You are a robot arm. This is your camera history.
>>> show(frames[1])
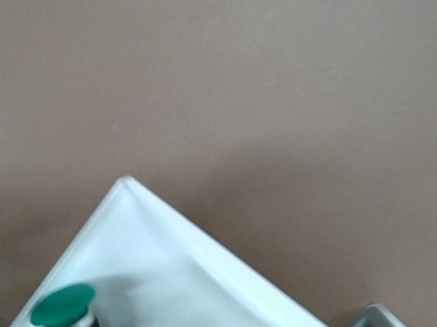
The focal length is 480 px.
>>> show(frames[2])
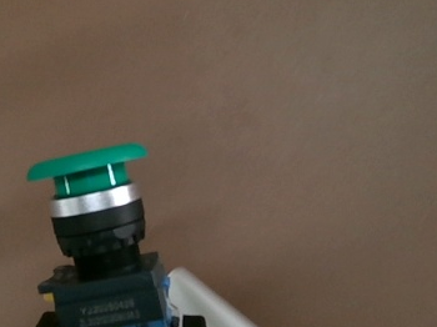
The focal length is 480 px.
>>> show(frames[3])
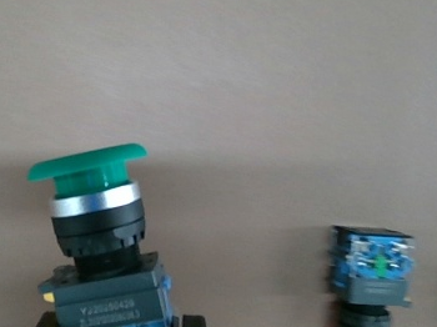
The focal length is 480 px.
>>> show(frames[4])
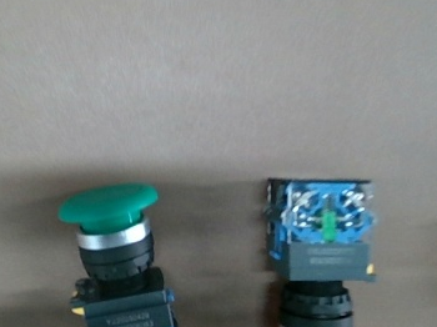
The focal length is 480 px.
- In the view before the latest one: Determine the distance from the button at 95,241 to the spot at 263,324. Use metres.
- The vector from the button at 95,241 to the spot at 263,324 has a length of 0.177m.
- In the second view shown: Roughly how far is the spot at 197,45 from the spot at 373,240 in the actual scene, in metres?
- The spot at 373,240 lies at a distance from the spot at 197,45 of about 0.196m.
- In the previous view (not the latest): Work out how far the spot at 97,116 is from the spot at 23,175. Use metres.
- Measured point to point, the spot at 97,116 and the spot at 23,175 are 0.053m apart.
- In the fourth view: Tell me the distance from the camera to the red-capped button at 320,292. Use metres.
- The red-capped button at 320,292 is at a depth of 0.201m.
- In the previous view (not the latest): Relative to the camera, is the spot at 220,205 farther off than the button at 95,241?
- Yes.
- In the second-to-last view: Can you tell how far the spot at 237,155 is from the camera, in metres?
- In camera coordinates, the spot at 237,155 has a depth of 0.282m.
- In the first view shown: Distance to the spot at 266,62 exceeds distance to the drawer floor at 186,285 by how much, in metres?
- Behind the drawer floor at 186,285, at a greater camera distance, sits the spot at 266,62, by 0.057m.
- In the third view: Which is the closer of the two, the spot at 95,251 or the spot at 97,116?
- Between the spot at 95,251 and the spot at 97,116, the one closer to the camera is the spot at 95,251.
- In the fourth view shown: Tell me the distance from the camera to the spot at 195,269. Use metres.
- Looking through the camera, the spot at 195,269 is about 0.215m away.
